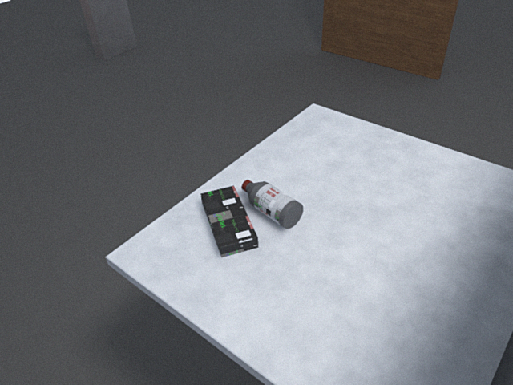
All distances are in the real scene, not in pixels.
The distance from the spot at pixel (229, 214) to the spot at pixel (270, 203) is 9.7 cm.
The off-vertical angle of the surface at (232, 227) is 90°.
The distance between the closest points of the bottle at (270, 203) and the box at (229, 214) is 1.5 cm.
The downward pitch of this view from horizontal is 40°.
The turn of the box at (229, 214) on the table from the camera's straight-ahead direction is 16°.
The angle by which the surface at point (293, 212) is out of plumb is 1°.
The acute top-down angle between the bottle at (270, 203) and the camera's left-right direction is 47°.
